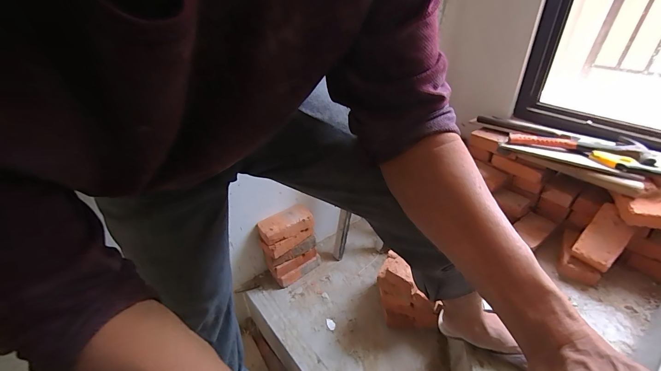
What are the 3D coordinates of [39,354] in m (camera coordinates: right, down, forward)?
(-0.209, 0.122, 0.225)

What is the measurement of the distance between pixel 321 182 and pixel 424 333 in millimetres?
685

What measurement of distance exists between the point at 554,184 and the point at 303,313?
83.1cm

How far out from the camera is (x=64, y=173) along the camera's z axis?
0.204 meters

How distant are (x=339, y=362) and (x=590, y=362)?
72.0 cm

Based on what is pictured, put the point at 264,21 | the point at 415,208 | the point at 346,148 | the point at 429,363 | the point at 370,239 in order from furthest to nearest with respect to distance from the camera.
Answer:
the point at 370,239, the point at 429,363, the point at 346,148, the point at 415,208, the point at 264,21

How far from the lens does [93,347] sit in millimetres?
229

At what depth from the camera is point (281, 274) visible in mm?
998

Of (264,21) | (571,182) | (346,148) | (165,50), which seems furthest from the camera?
(571,182)

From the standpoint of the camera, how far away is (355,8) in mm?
223

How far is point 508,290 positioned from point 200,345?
10.37 inches

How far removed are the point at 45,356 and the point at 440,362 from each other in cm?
83.1

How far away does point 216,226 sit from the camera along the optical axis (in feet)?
1.841

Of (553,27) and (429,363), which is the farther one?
(553,27)

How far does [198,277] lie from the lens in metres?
0.555

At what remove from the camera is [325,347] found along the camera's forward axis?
0.842 metres

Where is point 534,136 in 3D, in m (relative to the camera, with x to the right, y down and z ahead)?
(0.579, -0.138, 0.889)

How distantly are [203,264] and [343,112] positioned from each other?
36.9cm

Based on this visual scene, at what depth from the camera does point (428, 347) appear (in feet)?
2.762

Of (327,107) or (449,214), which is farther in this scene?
(327,107)

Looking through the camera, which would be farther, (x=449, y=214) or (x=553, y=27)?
(x=553, y=27)

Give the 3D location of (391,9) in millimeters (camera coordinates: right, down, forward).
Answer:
(45, -129, 230)

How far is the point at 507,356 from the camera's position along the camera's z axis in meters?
0.629
